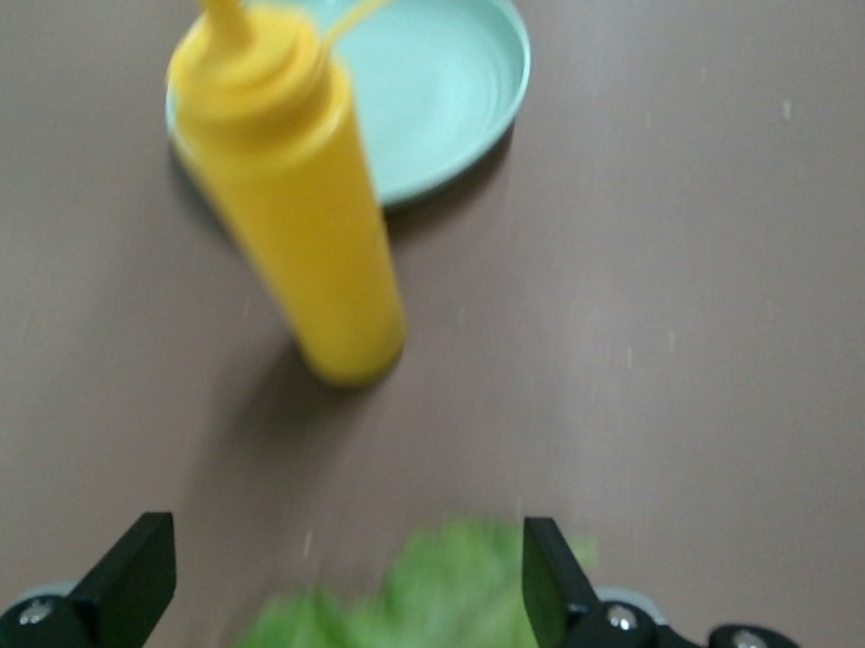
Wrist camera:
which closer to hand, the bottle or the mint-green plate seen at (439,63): the bottle
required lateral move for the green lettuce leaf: right
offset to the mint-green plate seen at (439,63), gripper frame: 39 millimetres to the right, 181 millimetres up, 202 millimetres forward
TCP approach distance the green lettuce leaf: 34 millimetres
